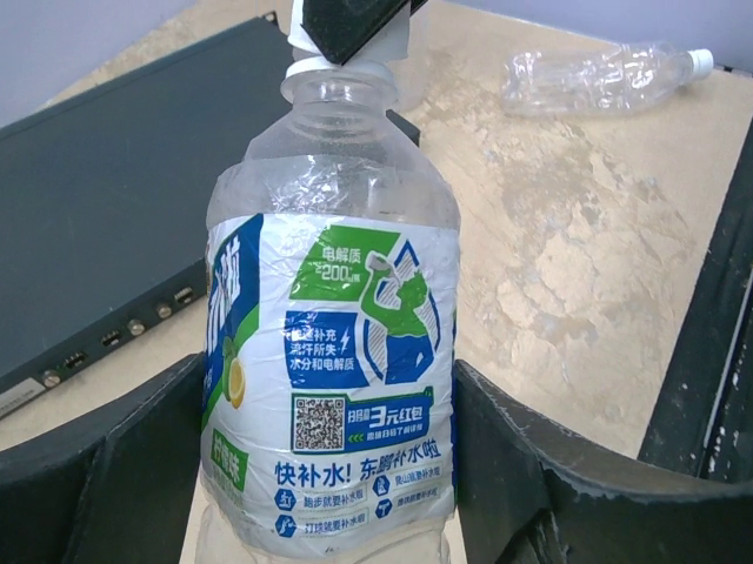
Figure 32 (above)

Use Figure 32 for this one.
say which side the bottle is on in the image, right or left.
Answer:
right
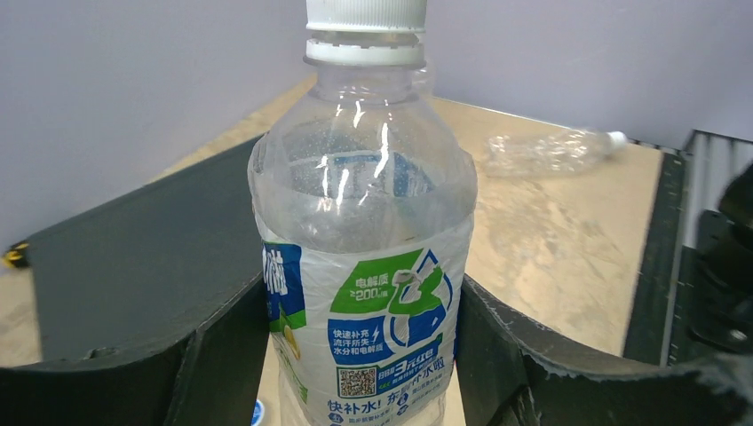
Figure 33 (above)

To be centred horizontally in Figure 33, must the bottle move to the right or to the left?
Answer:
left
